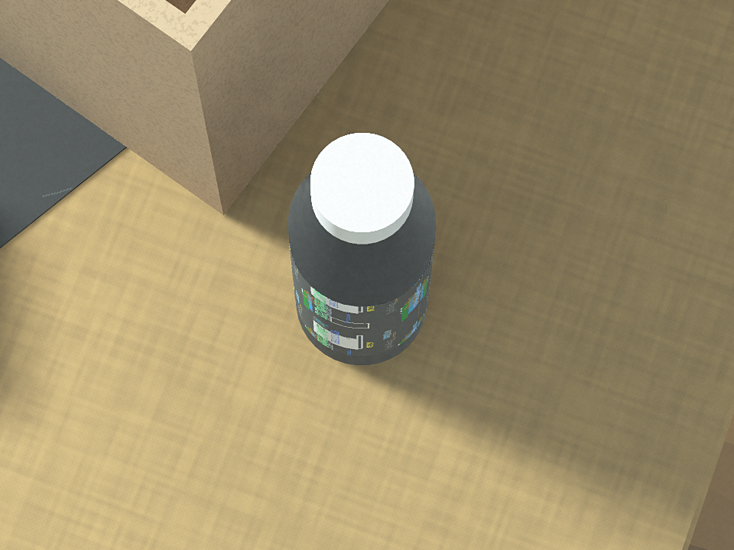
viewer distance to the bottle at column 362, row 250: 72 centimetres
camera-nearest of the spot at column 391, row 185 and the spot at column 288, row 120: the spot at column 391, row 185
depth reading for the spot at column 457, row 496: 83 centimetres
